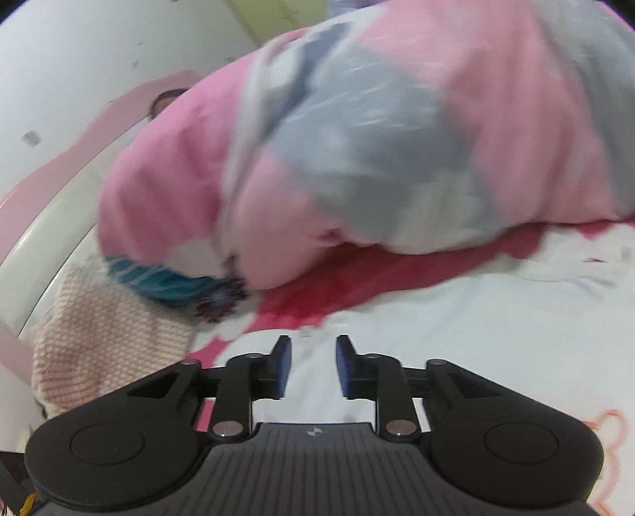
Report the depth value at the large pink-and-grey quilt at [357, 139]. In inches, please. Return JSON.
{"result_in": 9.4}
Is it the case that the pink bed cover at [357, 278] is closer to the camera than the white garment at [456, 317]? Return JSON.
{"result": false}
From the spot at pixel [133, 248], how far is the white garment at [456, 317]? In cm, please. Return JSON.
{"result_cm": 39.9}
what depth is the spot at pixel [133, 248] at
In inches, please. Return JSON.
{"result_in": 13.5}
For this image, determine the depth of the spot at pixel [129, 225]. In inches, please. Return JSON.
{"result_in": 12.6}
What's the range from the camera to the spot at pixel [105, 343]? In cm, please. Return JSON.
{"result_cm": 40.4}
